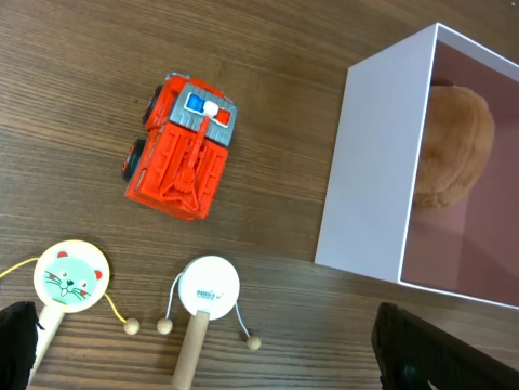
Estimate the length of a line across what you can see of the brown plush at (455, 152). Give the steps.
Real size ≈ 9.6 cm
Opposite edges: (447, 205), (466, 88)
Size in the image = sqrt((466 - 447)^2 + (205 - 88)^2) = 119 px
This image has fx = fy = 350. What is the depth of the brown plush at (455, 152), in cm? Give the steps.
Distance from the camera = focal length * real size / size in the image = 350 * 9.6 / 119 = 28.2 cm
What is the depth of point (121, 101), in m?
0.267
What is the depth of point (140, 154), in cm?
24.2
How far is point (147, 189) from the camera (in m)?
0.205
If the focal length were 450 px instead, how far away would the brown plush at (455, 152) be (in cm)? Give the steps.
Distance from the camera = focal length * real size / size in the image = 450 * 9.6 / 119 = 36.3 cm
